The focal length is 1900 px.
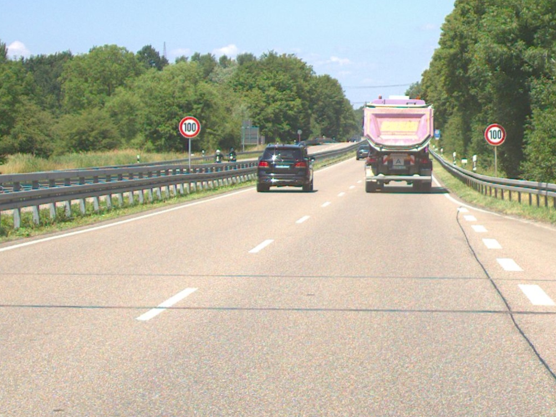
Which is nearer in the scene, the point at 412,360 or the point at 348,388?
the point at 348,388

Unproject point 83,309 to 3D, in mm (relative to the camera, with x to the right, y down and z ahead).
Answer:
(-1880, 971, 18509)

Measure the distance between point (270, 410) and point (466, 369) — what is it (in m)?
2.59

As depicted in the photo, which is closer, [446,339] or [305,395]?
[305,395]

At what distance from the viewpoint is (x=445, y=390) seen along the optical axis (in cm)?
1245

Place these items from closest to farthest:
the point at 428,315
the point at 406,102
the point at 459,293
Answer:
the point at 428,315 < the point at 459,293 < the point at 406,102

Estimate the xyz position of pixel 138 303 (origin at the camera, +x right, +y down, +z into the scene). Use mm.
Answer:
(-1421, 959, 19483)

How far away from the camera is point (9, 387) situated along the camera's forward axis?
12358mm

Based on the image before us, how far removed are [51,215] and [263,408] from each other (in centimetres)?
2828

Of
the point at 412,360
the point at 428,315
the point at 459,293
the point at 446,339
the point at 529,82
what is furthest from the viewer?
the point at 529,82

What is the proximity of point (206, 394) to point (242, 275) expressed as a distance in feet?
38.6

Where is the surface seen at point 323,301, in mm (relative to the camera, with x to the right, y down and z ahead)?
(474, 973, 19884)

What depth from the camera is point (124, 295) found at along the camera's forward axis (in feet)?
66.8

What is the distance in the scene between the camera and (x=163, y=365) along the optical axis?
45.4 feet

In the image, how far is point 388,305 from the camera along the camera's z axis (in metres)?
19.5

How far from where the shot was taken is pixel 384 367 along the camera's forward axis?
1386cm

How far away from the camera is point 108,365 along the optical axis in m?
13.9

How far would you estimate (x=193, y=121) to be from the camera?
66.6 meters

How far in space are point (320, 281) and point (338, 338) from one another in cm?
687

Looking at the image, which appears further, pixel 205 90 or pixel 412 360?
pixel 205 90

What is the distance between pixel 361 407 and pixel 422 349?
361 cm

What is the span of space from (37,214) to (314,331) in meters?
21.5

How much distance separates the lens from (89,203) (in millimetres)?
43494
